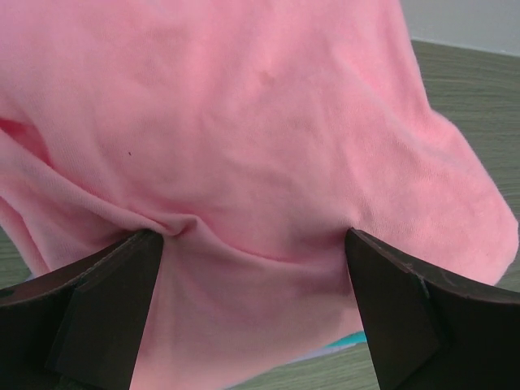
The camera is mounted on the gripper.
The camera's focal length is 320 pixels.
* **the pink cloth at <246, 129> sideways correction:** Left 0.1 in.
* **fingertips to the pink cloth at <246, 129> along approach axis:** 1.1 in.
